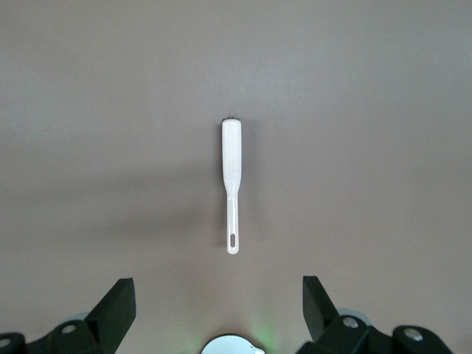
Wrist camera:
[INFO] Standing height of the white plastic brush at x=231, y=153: 7.6 cm.
